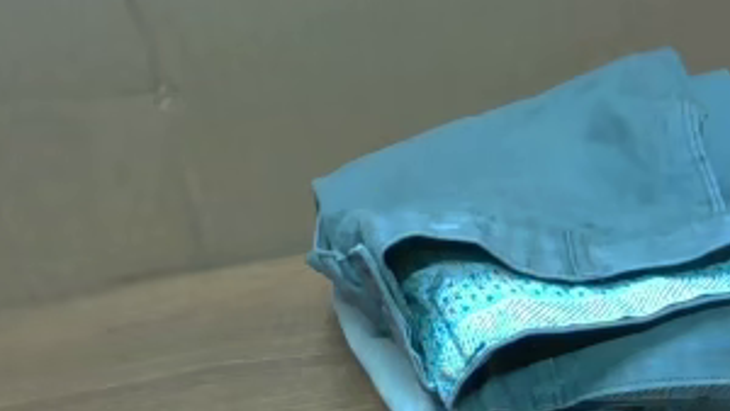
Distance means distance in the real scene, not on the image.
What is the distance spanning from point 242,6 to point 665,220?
342 millimetres

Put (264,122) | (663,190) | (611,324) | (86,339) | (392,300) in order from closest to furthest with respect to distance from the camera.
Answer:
(611,324) → (392,300) → (663,190) → (86,339) → (264,122)

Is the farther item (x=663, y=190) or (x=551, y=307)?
(x=663, y=190)

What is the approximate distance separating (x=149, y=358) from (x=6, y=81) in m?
0.234

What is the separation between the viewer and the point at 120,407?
0.465 metres

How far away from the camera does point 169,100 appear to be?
59.2 centimetres

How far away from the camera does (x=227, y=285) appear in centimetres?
60.2

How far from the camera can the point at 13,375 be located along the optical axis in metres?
0.522

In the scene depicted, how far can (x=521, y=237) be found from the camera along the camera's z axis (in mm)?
347

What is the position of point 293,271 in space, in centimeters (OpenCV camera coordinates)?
(-5.6, 5.1, 60.8)

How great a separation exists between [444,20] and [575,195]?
220 millimetres

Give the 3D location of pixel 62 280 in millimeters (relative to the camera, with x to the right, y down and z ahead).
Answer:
(-249, 62, 637)

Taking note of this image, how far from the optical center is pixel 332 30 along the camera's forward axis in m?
0.585

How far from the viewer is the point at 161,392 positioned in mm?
473

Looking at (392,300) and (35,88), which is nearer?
(392,300)

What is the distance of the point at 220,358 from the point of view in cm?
50.0

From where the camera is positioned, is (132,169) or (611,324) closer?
(611,324)

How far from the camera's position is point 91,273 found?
637 mm

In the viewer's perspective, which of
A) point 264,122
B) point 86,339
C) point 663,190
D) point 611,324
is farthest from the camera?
point 264,122

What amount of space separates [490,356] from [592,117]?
0.727 feet

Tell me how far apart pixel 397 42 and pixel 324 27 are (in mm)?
55

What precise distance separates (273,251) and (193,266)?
0.067 meters

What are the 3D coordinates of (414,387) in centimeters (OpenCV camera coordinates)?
(2.4, 8.8, 37.7)
